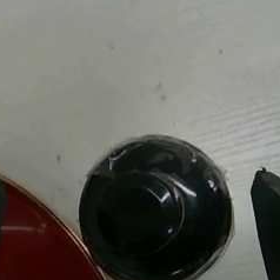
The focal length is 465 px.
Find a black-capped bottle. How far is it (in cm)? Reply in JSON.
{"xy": [155, 212], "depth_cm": 13.7}
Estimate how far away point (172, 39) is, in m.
0.30
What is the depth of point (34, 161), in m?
0.29
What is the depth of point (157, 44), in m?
0.30
